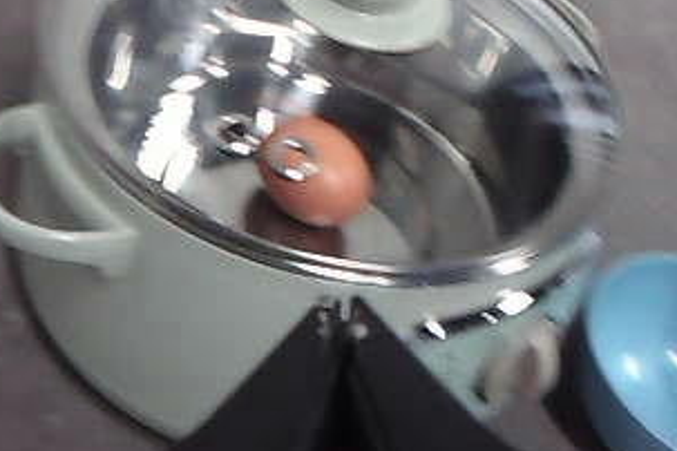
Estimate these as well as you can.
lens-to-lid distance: 46.8 centimeters.
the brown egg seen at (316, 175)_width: 5.2 centimeters.
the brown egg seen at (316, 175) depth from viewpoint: 44.1 centimeters.
